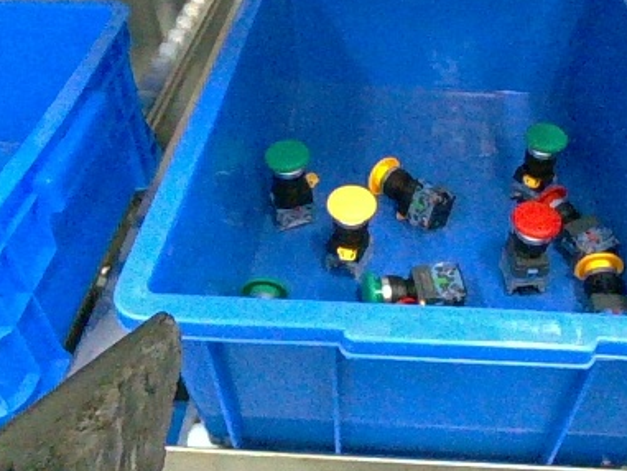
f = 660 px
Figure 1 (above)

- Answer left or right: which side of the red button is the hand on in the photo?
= left
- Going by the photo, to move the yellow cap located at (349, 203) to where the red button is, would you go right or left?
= right
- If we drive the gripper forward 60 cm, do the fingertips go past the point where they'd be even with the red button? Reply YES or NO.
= YES.
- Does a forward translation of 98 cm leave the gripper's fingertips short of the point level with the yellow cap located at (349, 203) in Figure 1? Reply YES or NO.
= NO.
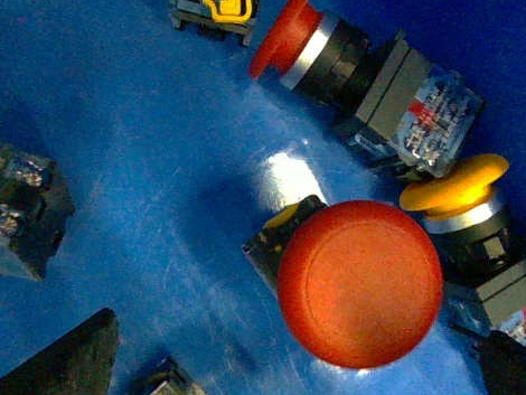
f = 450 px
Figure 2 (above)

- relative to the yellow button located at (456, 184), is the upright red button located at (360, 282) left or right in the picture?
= left
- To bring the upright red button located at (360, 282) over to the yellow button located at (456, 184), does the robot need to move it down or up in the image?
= up
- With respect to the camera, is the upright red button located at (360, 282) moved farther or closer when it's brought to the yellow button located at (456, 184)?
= farther
